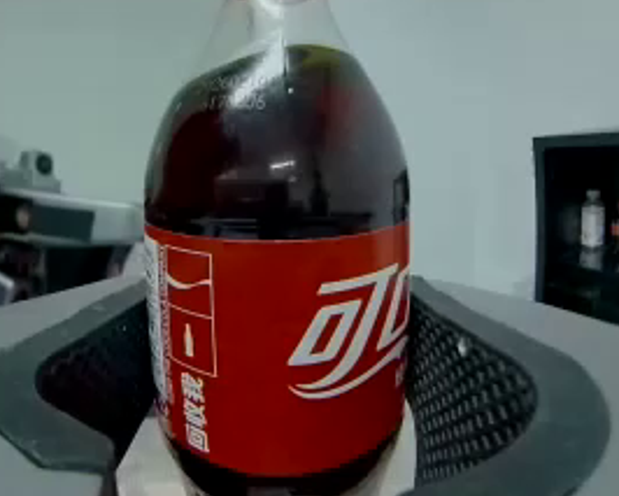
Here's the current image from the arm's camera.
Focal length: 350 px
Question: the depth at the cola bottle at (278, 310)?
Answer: Estimated at 7.3 centimetres.

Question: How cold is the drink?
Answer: The photo can't show the drink's temperature.

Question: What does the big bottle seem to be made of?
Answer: Clear plastic

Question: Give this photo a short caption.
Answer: Red-labelled cola bottle between dark gripper fingers

